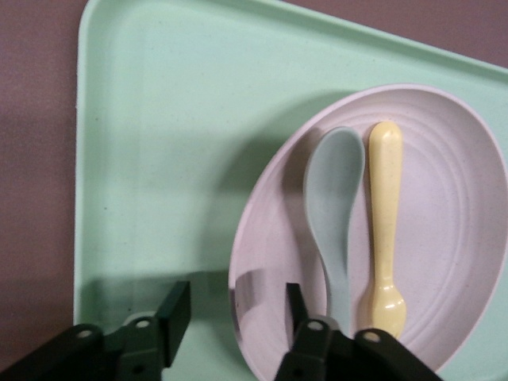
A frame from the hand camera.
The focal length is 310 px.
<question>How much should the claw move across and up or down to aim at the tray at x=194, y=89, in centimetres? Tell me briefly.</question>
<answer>Approximately 1.9 centimeters to the left and 11.4 centimeters up.</answer>
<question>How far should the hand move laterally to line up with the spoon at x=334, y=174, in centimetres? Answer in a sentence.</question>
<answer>I'd say 5.0 centimeters to the right.</answer>
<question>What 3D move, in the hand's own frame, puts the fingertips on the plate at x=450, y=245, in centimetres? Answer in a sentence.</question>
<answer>Go 14.4 centimeters to the right, 2.2 centimeters up and 4.9 centimeters forward.</answer>
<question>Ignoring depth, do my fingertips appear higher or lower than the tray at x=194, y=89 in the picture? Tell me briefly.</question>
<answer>In the picture, the fingertips appear lower than the tray at x=194, y=89.</answer>
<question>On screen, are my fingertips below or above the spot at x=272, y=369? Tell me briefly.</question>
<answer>In the camera image, the fingertips are above the spot at x=272, y=369.</answer>
